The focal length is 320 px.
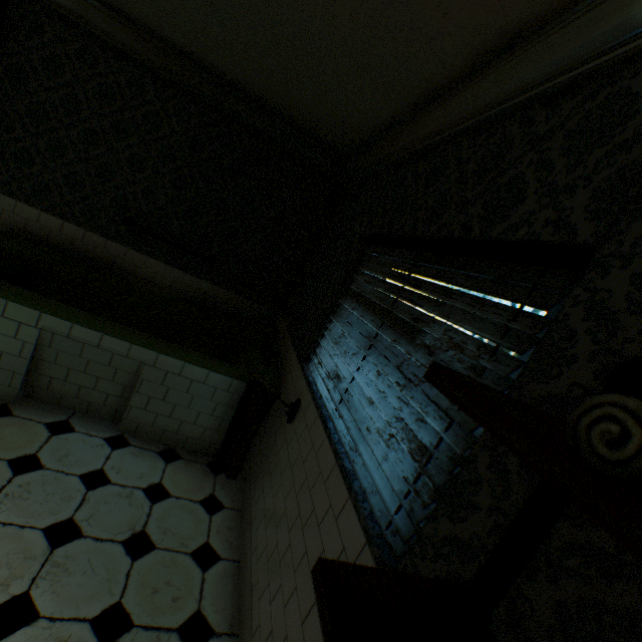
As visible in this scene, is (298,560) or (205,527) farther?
(205,527)

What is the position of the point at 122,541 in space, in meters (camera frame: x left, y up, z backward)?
(1.18, -1.31, -1.92)

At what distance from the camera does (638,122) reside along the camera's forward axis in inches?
35.1

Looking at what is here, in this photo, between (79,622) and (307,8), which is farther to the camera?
(307,8)

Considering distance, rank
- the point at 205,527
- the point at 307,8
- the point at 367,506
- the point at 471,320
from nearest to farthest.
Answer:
the point at 471,320 < the point at 367,506 < the point at 307,8 < the point at 205,527

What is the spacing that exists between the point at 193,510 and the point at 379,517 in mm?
1720

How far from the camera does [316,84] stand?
8.20ft

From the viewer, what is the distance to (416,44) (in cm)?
166

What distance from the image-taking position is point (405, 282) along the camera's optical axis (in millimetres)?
1741

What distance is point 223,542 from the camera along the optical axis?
221cm

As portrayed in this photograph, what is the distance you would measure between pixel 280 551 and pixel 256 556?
36 centimetres

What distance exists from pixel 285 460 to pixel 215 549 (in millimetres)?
740

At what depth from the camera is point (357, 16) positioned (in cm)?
167

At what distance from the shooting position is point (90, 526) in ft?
6.26

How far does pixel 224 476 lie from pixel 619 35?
11.0ft

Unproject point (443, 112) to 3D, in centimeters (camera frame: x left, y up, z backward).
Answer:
(-73, 124, -191)

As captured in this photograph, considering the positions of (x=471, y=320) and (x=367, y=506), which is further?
(x=367, y=506)

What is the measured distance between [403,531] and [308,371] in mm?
1498

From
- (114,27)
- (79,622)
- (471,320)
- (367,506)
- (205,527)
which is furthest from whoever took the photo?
(114,27)

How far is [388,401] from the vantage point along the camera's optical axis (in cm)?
149

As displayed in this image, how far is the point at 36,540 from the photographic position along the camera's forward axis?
1.72 meters

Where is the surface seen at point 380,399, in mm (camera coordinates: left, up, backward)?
(-285, -376, -1531)

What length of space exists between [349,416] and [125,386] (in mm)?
1989
